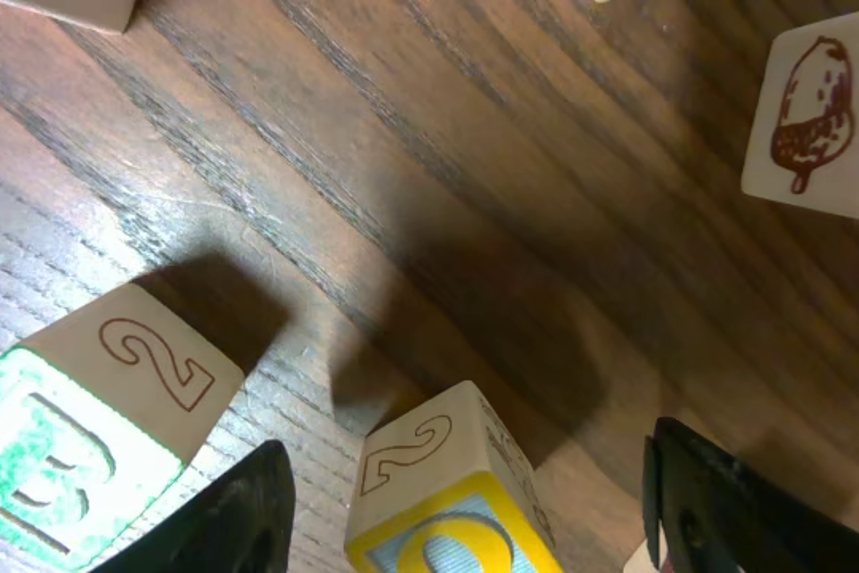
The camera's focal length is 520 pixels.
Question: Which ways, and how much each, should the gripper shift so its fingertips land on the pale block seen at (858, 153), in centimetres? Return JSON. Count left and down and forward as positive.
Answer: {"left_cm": -5.9, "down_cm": -5.8, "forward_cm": 0.4}

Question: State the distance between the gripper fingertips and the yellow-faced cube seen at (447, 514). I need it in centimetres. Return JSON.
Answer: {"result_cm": 1.2}

